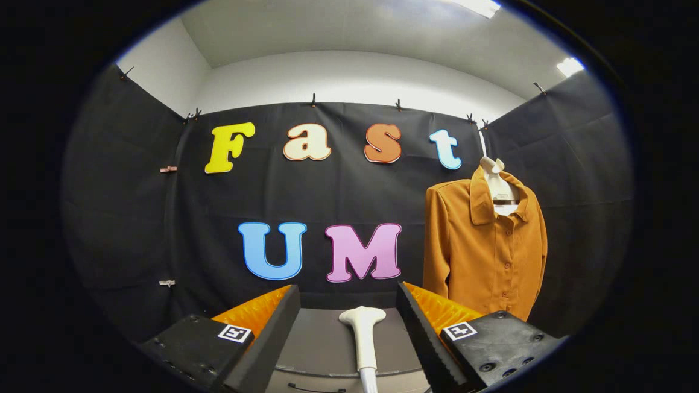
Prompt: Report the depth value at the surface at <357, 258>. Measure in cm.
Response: 86.7 cm.

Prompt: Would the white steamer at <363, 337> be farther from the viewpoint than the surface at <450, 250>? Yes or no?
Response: No.

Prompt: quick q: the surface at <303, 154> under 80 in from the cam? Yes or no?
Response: Yes.

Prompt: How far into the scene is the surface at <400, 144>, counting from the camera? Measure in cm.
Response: 103.8 cm.

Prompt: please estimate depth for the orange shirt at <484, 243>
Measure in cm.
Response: 38.0 cm.

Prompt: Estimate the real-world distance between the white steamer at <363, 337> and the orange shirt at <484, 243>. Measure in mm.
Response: 367 mm.

